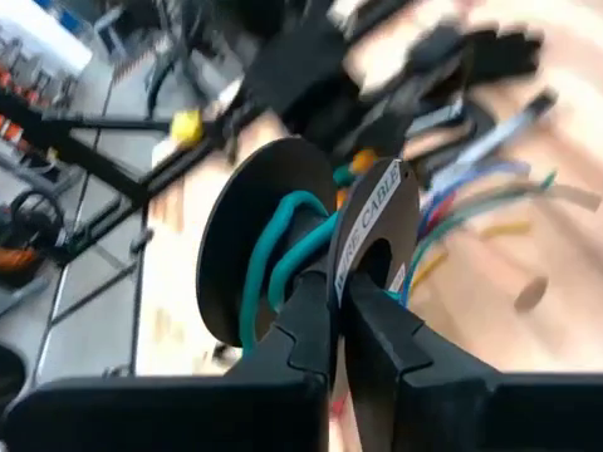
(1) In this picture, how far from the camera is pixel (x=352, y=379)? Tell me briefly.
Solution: Pixel (x=352, y=379) has a depth from the camera of 8.9 cm.
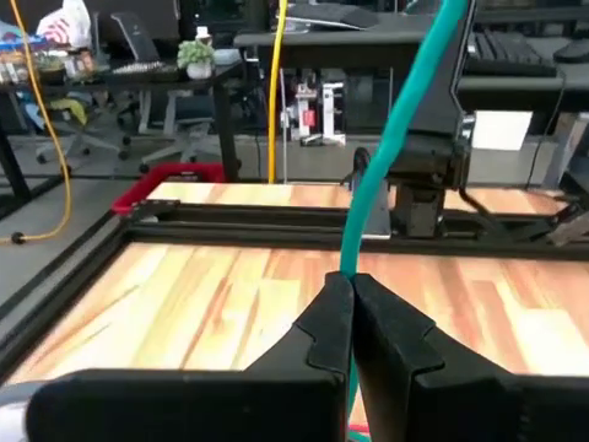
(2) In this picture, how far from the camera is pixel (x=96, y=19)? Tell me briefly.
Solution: Pixel (x=96, y=19) has a depth from the camera of 291.6 cm.
